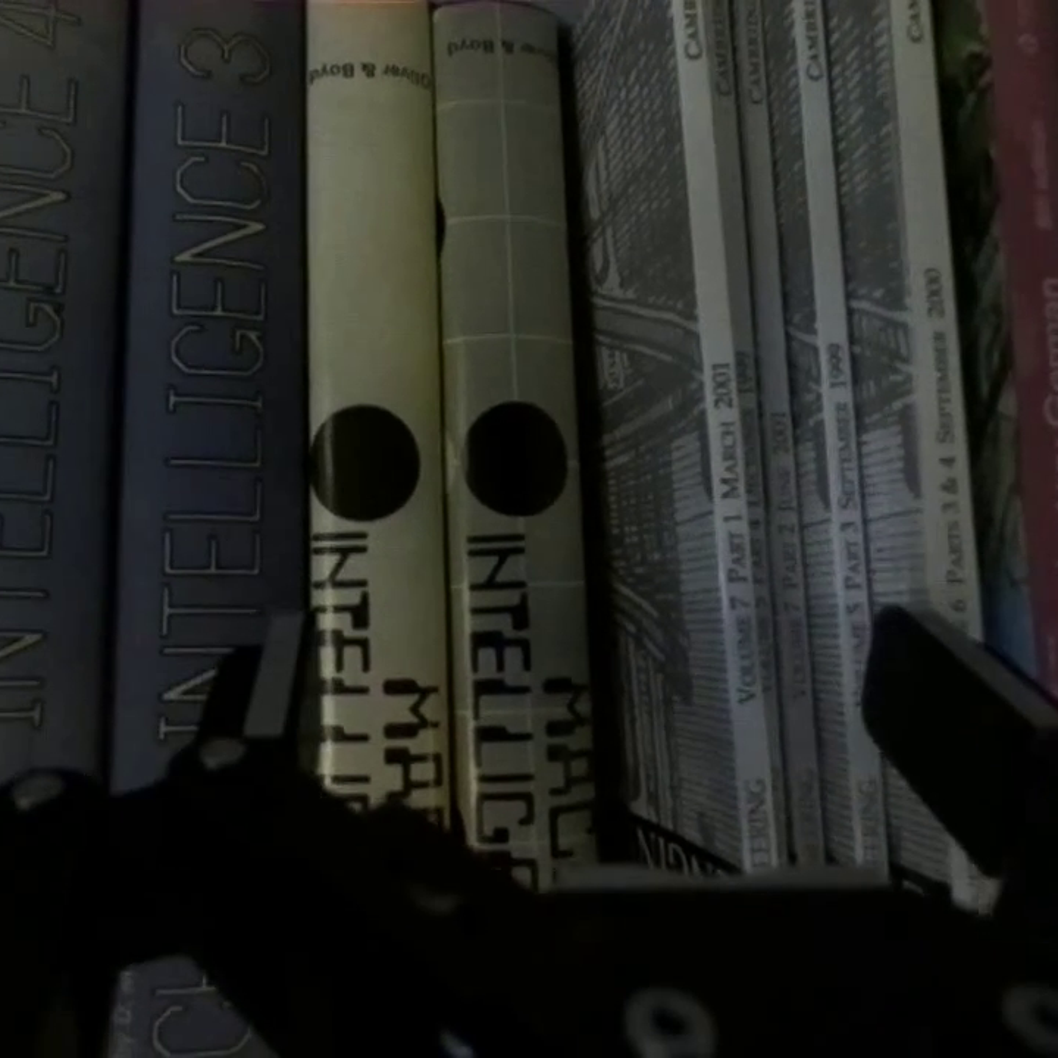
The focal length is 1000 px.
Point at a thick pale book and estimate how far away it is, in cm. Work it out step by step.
Pixel: (378, 523)
Endpoints: (308, 414), (439, 411)
Apparent size = sqrt((439 - 308)^2 + (414 - 411)^2) = 131 px
Real size ≈ 2.7 cm
Depth = focal length * real size / apparent size = 1000 * 2.7 / 131 = 20.6 cm
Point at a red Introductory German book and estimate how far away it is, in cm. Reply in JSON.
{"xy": [1038, 218], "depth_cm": 17.2}
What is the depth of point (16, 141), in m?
0.193
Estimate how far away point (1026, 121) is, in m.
0.173
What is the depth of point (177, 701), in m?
0.191
